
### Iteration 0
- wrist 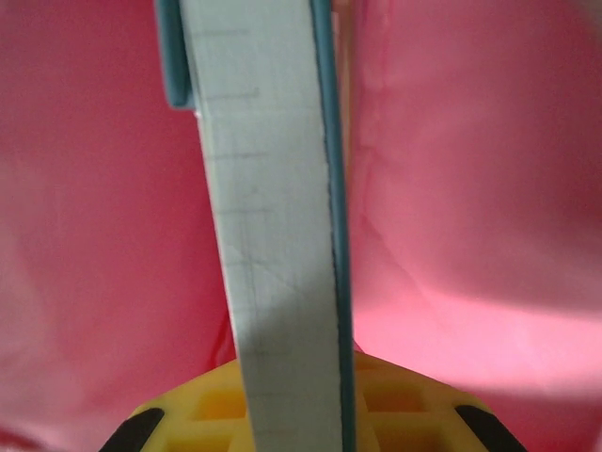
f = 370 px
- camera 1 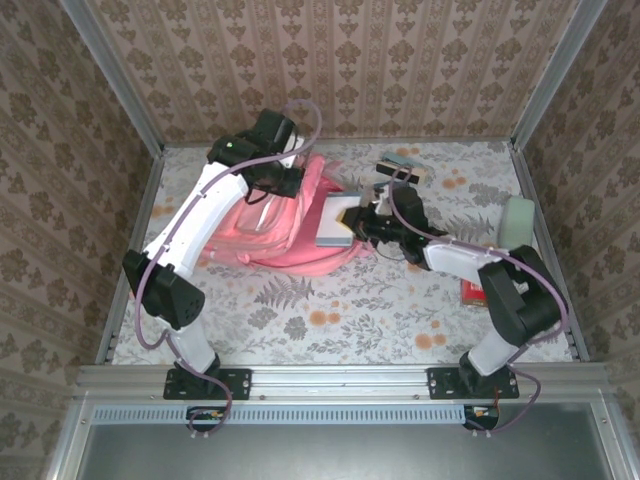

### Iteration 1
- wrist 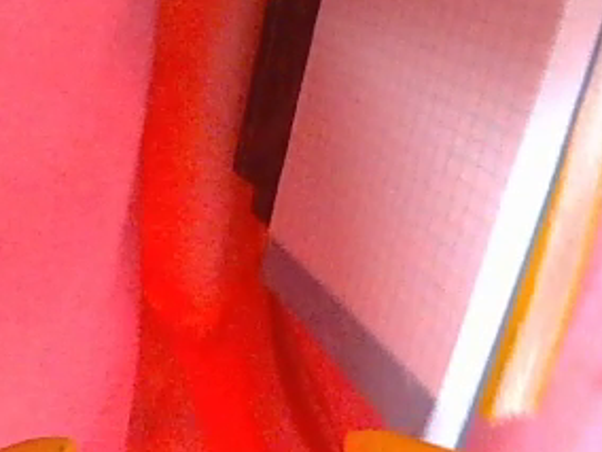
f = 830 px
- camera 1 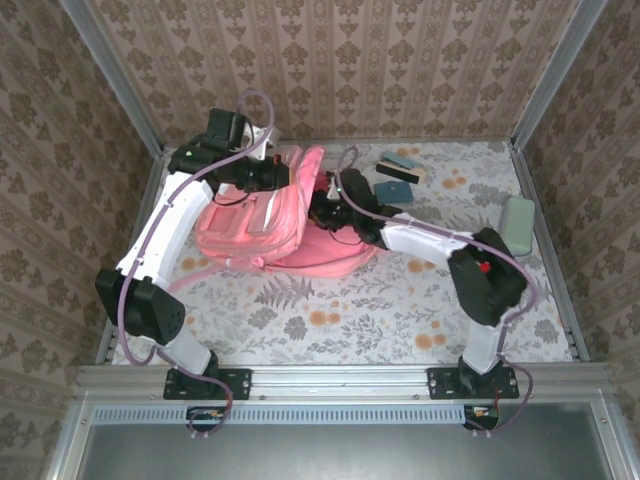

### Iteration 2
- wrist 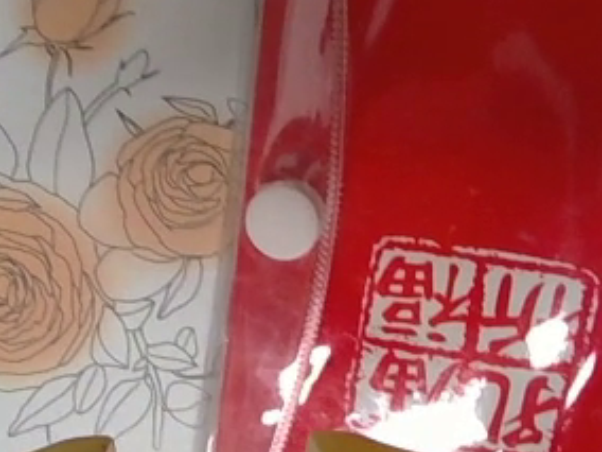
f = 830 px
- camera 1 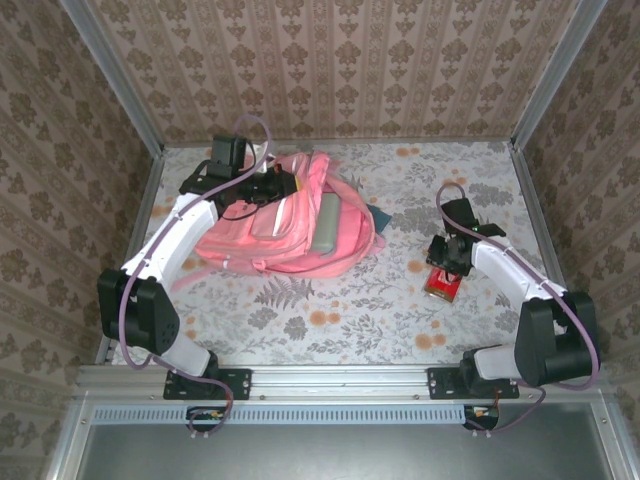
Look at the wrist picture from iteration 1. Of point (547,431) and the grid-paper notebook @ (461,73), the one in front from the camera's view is the grid-paper notebook @ (461,73).
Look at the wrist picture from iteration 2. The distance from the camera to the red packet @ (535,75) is 13.4 cm.
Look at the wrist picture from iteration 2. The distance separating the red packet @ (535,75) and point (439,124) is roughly 1.6 cm.
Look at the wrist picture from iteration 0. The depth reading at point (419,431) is 5.8 cm.
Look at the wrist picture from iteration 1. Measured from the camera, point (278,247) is 25.9 cm away.
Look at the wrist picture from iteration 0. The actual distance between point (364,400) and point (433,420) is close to 1.2 cm.
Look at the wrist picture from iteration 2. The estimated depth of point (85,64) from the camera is 14.3 cm.
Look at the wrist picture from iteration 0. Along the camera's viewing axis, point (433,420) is 5.9 cm out.
